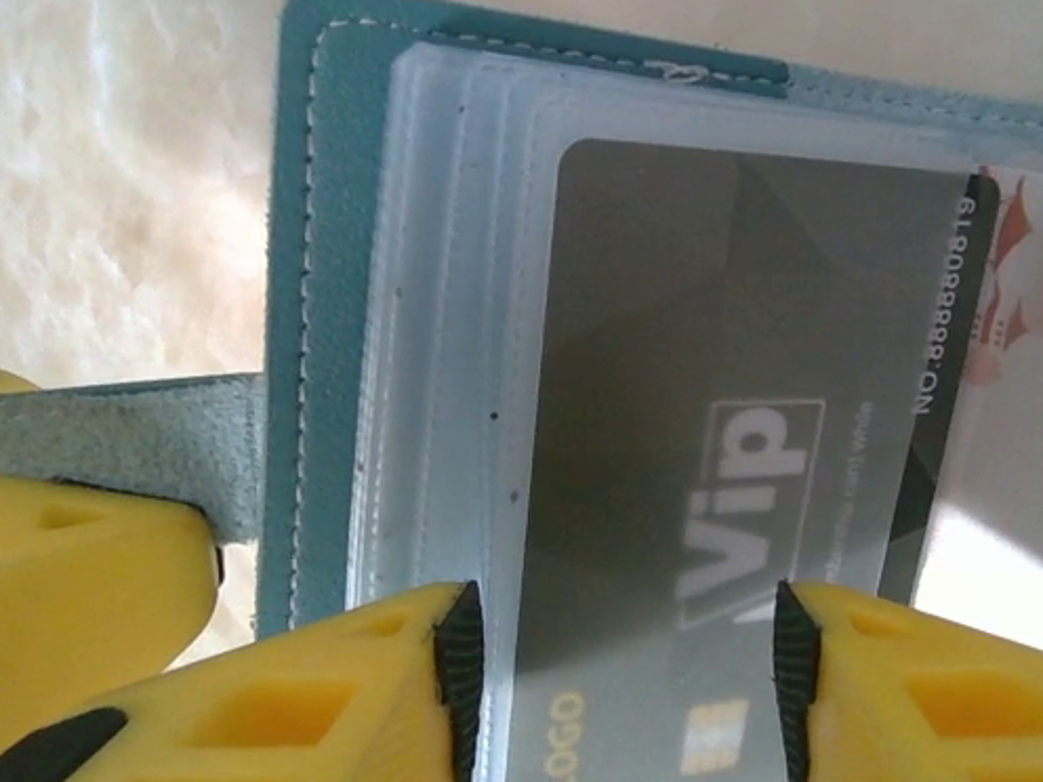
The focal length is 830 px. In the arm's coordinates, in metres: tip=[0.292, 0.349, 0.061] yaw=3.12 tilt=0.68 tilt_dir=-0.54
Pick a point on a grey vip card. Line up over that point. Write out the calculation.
Grey vip card: pixel (743, 299)
Spot straight below the gripper: (650, 607)
Gap right in the picture ≈ 0.009 m
Gap up in the picture ≈ 0.037 m
Picture right, in the arm's axes = (cos(yaw), sin(yaw)) = (cos(3.12), sin(3.12)) = (-1.000, 0.022)
Picture up, in the arm's axes = (-sin(yaw), cos(yaw)) = (-0.022, -1.000)
Move = gap right * picture right + gap up * picture up = 0.009 * (-1.000, 0.022) + 0.037 * (-0.022, -1.000) = (-0.010, -0.037) m
Target = tip + move = (0.292, 0.349) + (-0.010, -0.037) = (0.282, 0.312) m
Length of the move = sqrt((-0.010)^2 + (-0.037)^2) = 0.038 m
Lined up already (within 0.02 m)? 0.038 >= 0.02, so no
